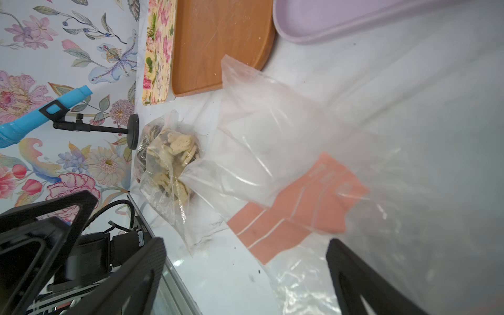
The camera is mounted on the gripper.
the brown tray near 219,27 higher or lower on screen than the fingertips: Higher.
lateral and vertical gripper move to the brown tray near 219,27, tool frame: 3 centimeters to the left, then 12 centimeters up.
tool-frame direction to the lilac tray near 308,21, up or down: Up.
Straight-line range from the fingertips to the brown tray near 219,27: 22 centimeters.
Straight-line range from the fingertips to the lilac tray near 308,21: 14 centimeters.
